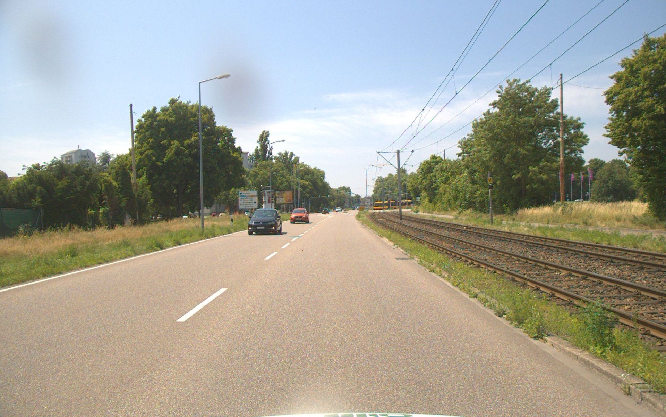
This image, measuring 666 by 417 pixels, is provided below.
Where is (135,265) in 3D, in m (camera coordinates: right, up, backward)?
(-5.72, -1.62, -15.80)

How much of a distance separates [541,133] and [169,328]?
5507 cm

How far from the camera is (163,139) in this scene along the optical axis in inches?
2735

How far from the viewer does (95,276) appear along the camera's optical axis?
1317 centimetres

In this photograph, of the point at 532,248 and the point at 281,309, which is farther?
the point at 532,248

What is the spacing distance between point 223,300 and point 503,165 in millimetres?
49071

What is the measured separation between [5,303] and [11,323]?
2.14 m

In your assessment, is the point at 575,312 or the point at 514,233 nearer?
the point at 575,312

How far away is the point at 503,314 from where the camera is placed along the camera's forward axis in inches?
316

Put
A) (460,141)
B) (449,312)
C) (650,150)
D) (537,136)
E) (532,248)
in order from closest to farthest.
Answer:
(449,312) < (532,248) < (650,150) < (537,136) < (460,141)

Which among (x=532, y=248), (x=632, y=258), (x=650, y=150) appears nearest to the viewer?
(x=632, y=258)

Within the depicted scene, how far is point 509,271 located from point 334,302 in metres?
6.20

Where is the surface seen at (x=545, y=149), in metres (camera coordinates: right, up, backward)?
(19.38, 4.95, -52.47)

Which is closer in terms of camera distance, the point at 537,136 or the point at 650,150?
the point at 650,150

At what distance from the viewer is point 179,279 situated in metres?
12.4

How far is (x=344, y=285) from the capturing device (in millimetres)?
11336

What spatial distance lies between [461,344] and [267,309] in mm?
3155

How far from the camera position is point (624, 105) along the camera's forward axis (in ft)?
97.6

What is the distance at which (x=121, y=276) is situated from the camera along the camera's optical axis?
43.3 feet

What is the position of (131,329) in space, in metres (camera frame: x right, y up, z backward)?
(-2.64, -1.52, -7.15)

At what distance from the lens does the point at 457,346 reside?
20.8 ft

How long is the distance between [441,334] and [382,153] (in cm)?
5539

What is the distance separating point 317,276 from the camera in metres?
12.7
